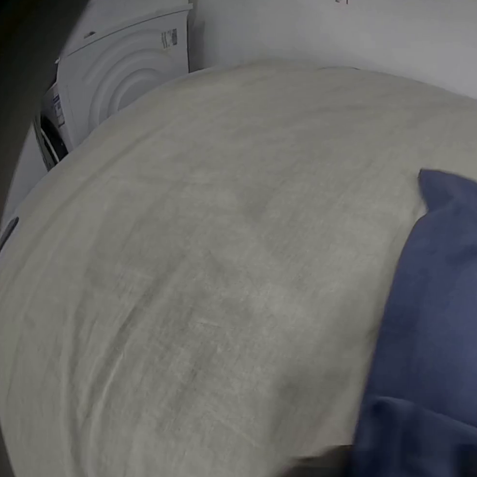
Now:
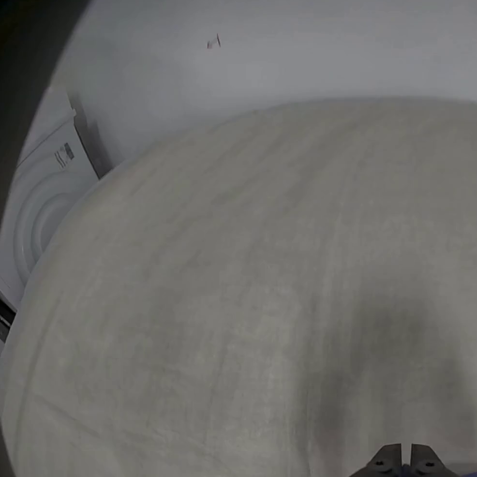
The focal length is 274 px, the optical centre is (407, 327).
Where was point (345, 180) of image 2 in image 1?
[448, 131]
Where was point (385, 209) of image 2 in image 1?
[474, 153]
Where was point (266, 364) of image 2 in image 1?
[400, 183]
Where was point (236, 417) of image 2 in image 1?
[375, 197]
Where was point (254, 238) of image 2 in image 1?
[388, 134]
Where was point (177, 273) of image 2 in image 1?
[323, 130]
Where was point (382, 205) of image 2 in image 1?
[472, 151]
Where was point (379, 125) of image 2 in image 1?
[468, 112]
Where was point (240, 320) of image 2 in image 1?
[382, 162]
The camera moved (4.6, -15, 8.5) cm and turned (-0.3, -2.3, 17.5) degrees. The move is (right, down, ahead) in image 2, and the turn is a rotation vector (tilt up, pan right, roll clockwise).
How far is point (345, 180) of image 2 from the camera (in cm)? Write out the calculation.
In image 1: (448, 131)
Lens distortion: too large to triangulate
Depth by eye ≈ 24.9 cm
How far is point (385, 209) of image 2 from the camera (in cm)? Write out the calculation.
In image 1: (474, 153)
Lens distortion: too large to triangulate
Depth by eye ≈ 22.2 cm
